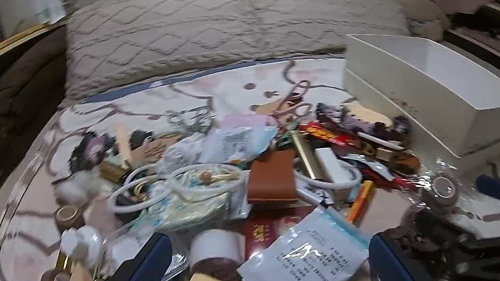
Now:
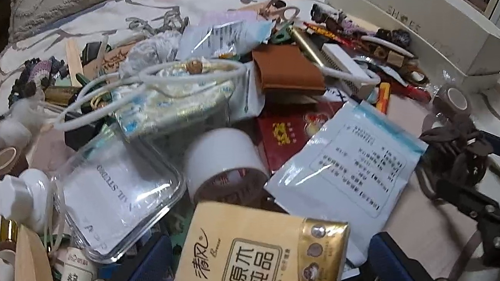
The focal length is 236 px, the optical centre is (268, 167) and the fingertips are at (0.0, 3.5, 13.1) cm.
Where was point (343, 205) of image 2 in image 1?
out of view
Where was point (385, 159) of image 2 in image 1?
[331, 257]
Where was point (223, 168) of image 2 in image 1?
[210, 255]
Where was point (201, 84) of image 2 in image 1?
[207, 194]
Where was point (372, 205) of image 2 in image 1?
out of view
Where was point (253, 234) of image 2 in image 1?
out of view
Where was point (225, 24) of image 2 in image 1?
[238, 131]
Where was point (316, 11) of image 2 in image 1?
[320, 110]
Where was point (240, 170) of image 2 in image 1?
[221, 257]
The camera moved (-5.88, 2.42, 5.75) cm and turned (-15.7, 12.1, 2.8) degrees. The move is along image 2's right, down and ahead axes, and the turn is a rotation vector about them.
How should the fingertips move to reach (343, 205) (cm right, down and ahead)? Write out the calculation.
In image 1: out of view, so can't triangulate
Estimated depth ≈ 12.0 cm
Right of the camera ≈ 4.0 cm
Down from the camera ≈ 2.0 cm
From the fingertips = (right, down, depth) - fingertips = (4.0, 2.0, 12.0) - (0.0, 3.5, 13.1) = (4.0, -1.5, -1.1) cm
Between the fingers? maybe
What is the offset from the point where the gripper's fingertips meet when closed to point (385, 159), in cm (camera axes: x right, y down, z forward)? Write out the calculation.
In image 1: (331, 257)
Lens distortion: large, but it has little effect on this depth
Without the rotation = (331, 257) rotated by (15.7, -12.1, -2.8) degrees = (280, 185)
Disparity in x = 280 - 385 = -105 px
Pixels from centre = 280 - 268 = 12 px
Depth = (focal length * move right - pixels from centre * move ahead) / disparity = (236 * (-5.88) - 12 * 5.75) / (-105) = (-1387.68 - 69) / (-105) = -1456.68 / (-105) = 13.9 cm
Right of the camera ≈ 7.5 cm
Down from the camera ≈ -0.6 cm
From the fingertips = (right, down, depth) - fingertips = (7.5, -0.6, 13.9) - (0.0, 3.5, 13.1) = (7.5, -4.1, 0.8) cm
Between the fingers? no
